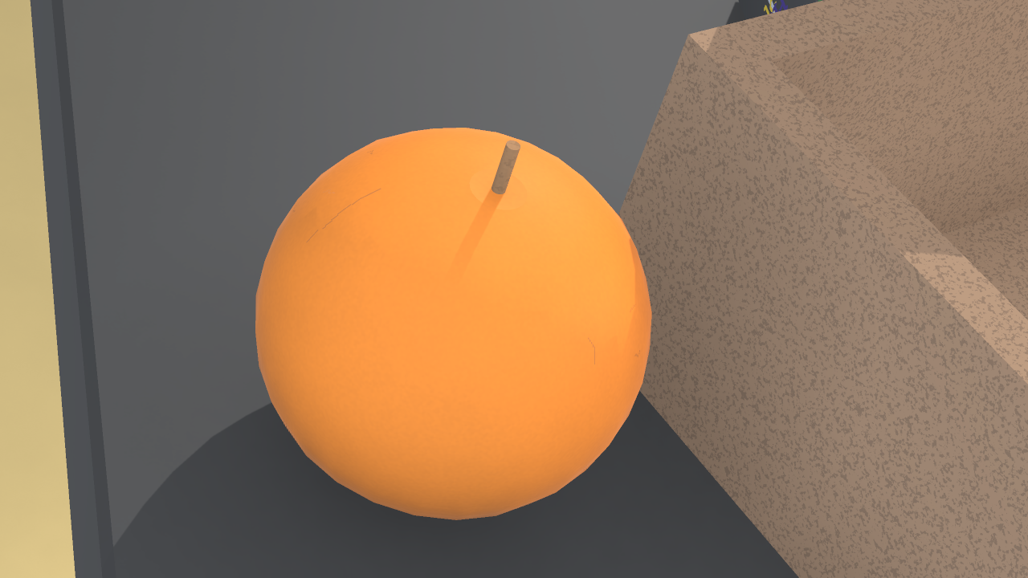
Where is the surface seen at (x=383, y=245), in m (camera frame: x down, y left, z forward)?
(-0.007, 0.022, 0.402)

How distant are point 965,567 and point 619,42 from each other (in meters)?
0.187

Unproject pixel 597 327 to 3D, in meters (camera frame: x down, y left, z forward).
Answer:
(0.007, -0.014, 0.408)

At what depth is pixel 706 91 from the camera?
1.447 feet

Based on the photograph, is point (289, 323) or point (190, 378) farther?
point (190, 378)

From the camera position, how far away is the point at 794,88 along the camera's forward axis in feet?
1.435

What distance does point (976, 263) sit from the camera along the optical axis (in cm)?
53.2

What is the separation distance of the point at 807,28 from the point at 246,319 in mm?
121

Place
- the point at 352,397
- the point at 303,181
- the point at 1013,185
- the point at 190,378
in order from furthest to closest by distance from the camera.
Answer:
1. the point at 1013,185
2. the point at 303,181
3. the point at 190,378
4. the point at 352,397

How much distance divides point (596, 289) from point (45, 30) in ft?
0.590

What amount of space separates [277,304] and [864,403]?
10.5 centimetres

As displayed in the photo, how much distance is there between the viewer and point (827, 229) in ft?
1.392

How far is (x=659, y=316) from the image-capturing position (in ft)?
1.539

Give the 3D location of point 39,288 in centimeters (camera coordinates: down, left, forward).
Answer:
(0.0, 26.0, 131.8)

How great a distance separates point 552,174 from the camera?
0.420 metres

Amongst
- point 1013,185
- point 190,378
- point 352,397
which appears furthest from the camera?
point 1013,185

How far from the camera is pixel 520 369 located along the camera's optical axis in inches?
15.75

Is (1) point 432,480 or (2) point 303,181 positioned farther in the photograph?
(2) point 303,181

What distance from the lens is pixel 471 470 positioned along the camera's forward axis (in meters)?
0.408

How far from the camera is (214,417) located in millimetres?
446

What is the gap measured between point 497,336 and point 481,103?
0.143 m

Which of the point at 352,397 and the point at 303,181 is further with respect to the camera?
the point at 303,181

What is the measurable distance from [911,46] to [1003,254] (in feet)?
0.279
